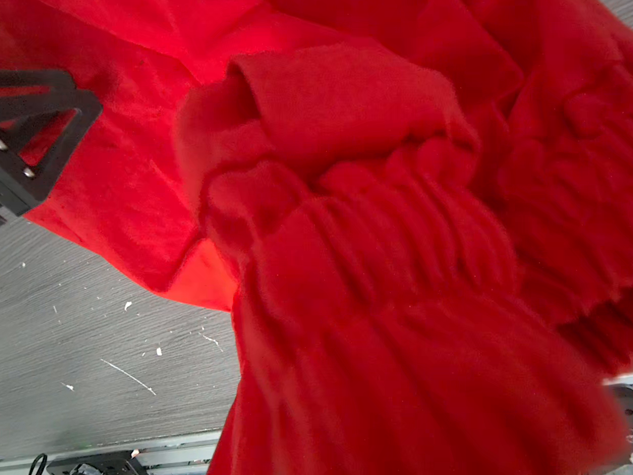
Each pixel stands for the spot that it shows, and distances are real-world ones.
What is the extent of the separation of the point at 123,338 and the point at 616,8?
516 millimetres

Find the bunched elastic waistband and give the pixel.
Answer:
(424, 235)

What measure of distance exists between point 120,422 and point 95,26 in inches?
18.17

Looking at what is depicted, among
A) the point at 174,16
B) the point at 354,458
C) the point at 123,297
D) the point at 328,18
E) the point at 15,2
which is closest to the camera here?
the point at 354,458

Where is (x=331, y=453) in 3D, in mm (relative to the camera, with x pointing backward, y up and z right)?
(-69, -39, 3)

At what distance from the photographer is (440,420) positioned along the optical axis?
0.07m

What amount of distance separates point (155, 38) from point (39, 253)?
29.0cm

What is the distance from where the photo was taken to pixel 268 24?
0.21m

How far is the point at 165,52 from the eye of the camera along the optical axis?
248 millimetres

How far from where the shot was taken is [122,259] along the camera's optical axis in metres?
0.31

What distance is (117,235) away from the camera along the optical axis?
1.013 ft

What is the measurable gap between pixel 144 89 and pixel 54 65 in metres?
0.08

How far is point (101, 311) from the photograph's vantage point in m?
0.43

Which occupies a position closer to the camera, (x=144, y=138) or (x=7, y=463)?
(x=144, y=138)

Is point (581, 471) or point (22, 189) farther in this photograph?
point (22, 189)

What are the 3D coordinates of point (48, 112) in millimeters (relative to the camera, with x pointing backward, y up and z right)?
(-239, 75, -166)

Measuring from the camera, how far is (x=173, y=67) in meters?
0.25

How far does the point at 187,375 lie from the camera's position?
0.42 meters
